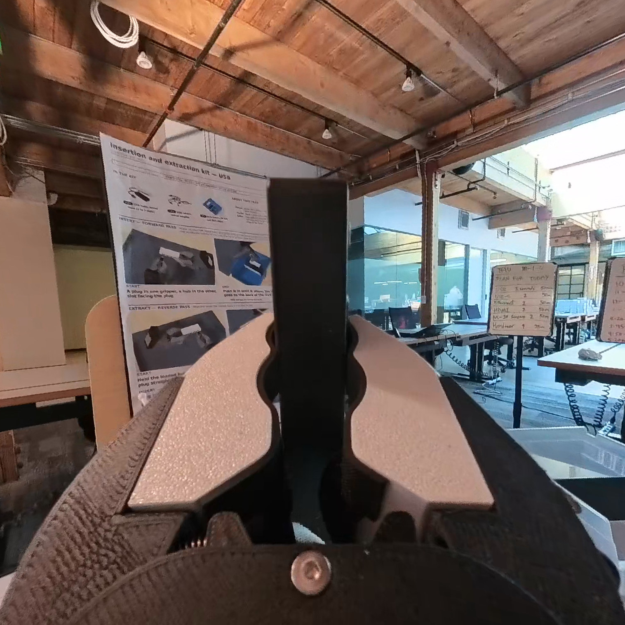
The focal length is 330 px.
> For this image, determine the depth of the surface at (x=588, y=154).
15.9 ft
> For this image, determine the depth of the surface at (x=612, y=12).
10.0 ft
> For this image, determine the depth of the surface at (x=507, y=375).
14.8 ft
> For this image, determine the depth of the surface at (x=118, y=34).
9.1 ft
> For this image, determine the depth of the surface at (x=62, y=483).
6.5 ft
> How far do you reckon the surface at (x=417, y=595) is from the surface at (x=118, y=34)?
12.3 ft
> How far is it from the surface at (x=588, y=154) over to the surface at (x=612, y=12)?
7.4 ft
